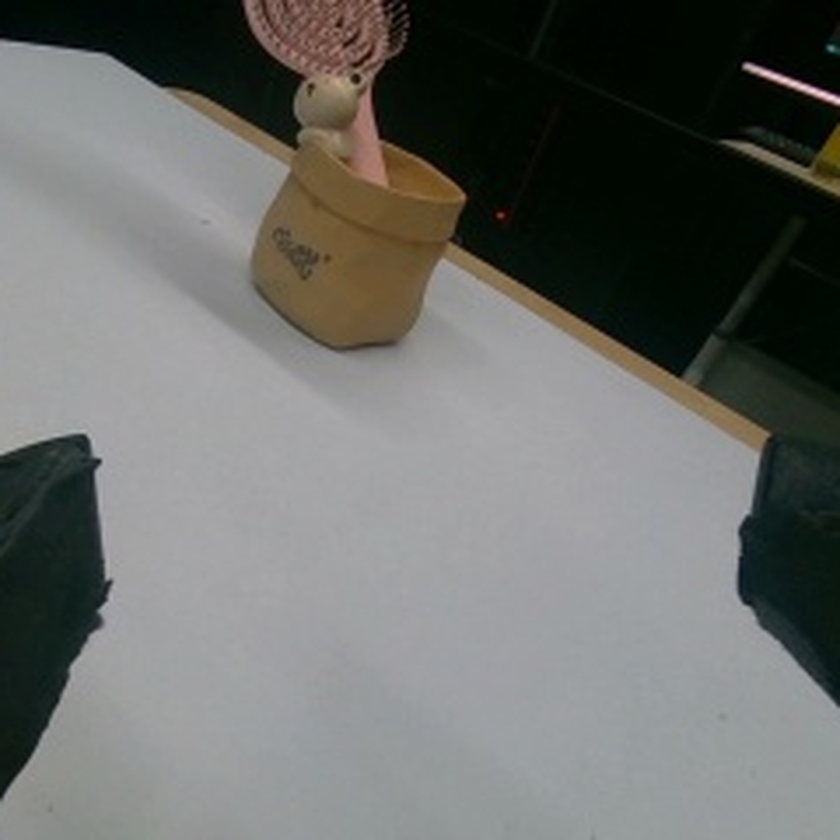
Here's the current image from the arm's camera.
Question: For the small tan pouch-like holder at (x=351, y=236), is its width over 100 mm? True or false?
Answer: False.

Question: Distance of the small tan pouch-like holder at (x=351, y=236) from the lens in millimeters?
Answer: Approx. 315 mm.

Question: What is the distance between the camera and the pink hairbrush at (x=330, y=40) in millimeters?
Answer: Approx. 334 mm.

